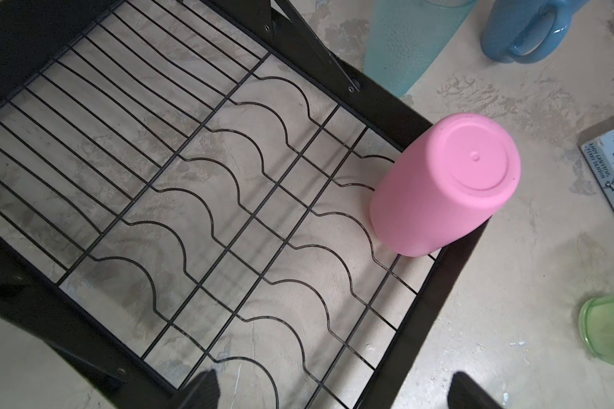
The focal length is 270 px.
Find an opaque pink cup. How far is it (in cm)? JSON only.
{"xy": [450, 181], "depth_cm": 15.7}
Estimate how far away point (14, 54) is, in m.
0.236
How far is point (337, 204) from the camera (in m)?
0.259
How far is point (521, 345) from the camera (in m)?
0.268
